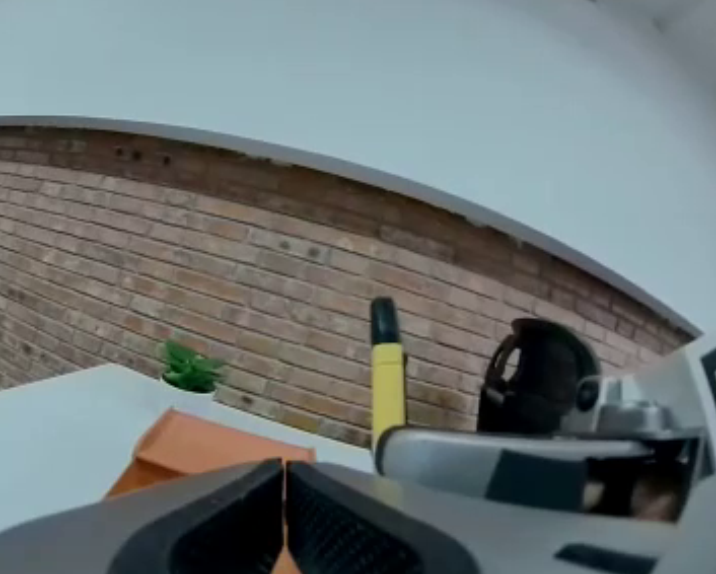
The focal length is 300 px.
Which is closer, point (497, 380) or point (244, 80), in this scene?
point (497, 380)

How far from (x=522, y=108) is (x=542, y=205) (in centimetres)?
31.6

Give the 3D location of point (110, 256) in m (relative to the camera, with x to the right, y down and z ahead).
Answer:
(-0.768, -0.111, 0.766)

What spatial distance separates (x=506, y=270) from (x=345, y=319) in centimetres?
53.3

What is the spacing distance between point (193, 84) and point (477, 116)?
823 millimetres

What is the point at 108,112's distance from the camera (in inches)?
26.32

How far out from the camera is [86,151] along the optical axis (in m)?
0.770

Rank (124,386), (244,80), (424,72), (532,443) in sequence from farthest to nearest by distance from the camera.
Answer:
(424,72) → (244,80) → (124,386) → (532,443)

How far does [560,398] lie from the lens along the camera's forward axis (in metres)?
0.514

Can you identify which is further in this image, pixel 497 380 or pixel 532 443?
pixel 497 380

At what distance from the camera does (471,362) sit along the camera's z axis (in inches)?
36.77

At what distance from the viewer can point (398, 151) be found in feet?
2.617

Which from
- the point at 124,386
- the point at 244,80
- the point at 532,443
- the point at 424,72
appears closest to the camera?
the point at 532,443

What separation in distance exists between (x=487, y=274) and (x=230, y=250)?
2.567 feet

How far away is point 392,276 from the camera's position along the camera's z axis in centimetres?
90.5

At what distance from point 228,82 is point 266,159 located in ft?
0.830

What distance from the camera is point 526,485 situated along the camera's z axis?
9.6 centimetres

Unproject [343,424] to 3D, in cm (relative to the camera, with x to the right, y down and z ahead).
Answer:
(-3.0, 40.3, 85.1)

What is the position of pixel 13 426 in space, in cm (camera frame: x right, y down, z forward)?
(-48.7, 20.3, 24.0)

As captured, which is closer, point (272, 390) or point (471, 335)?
point (272, 390)

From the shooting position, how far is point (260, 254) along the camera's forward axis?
84.6 cm

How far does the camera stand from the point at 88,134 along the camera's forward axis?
77.4 cm

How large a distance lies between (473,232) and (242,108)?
2.502 ft
